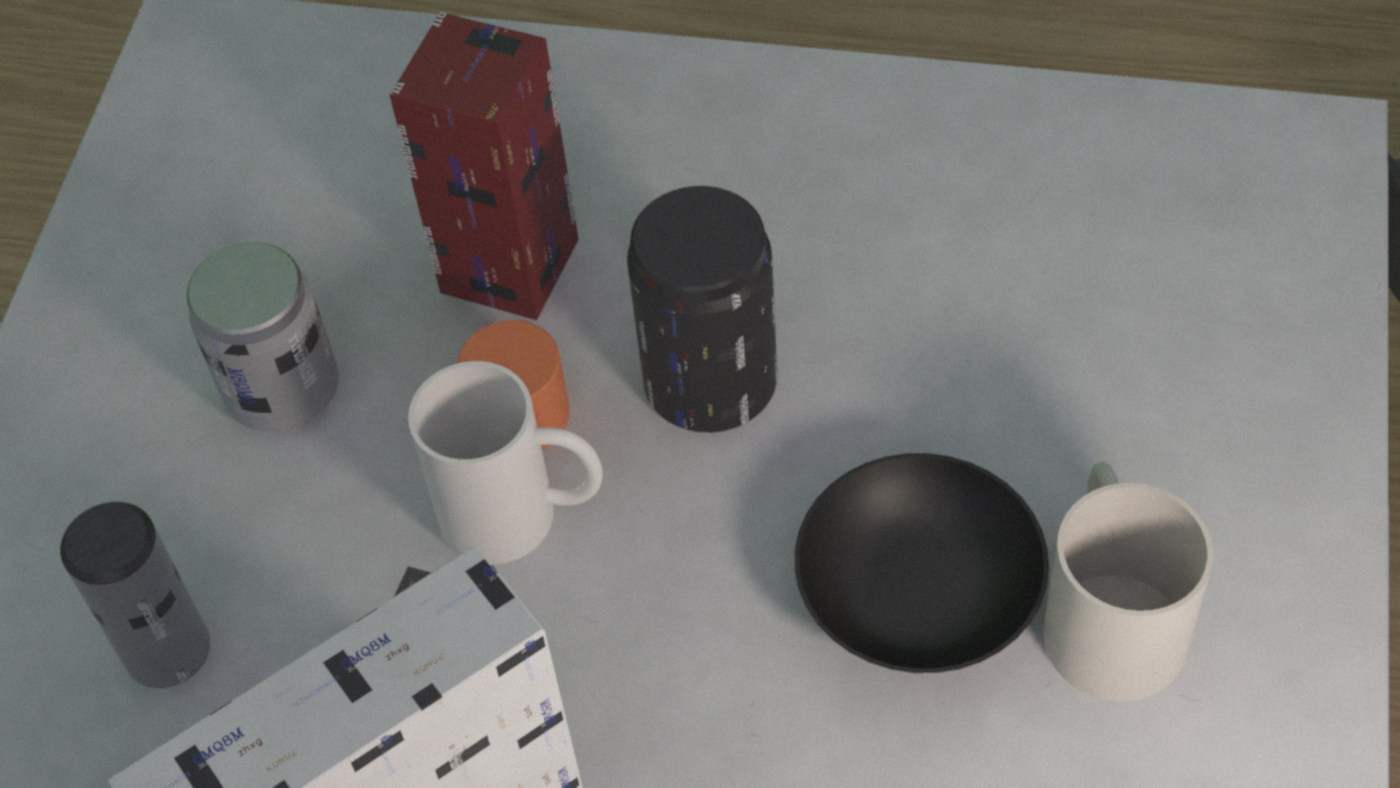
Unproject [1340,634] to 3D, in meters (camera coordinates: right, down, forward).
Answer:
(0.376, 0.141, 1.264)

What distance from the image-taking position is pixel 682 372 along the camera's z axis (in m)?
1.311

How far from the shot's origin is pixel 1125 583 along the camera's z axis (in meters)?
1.287

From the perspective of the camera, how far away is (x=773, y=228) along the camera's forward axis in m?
1.460

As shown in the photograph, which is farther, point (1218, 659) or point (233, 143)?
point (233, 143)

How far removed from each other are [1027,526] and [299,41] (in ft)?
2.189

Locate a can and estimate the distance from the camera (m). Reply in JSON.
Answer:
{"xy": [135, 593], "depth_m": 1.196}

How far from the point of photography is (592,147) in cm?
151.0

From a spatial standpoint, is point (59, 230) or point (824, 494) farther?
point (59, 230)

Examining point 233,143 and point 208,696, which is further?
point 233,143

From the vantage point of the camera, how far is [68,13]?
2.586 metres

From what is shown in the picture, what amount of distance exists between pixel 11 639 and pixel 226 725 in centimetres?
45.0

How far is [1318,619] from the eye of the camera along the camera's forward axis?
127.1 centimetres

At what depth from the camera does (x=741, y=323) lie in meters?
1.278

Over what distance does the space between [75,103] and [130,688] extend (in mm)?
1373

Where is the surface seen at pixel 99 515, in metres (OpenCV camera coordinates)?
(-0.335, 0.068, 1.200)

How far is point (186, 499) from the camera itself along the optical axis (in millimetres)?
1362

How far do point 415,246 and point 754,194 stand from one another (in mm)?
234

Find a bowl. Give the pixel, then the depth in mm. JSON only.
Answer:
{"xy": [921, 563], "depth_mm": 1302}
